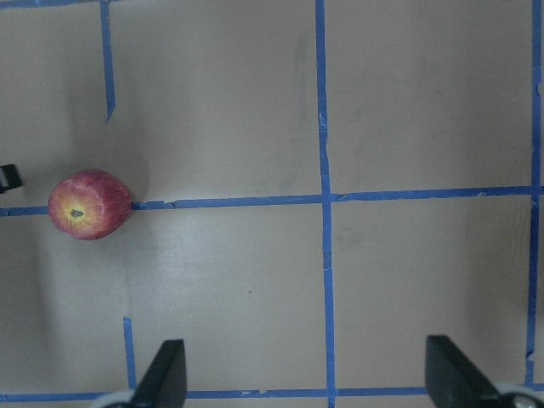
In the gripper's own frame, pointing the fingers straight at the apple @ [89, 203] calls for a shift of 20.5 centimeters left and 3.0 centimeters up.
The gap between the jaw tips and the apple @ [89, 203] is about 32.9 centimeters.
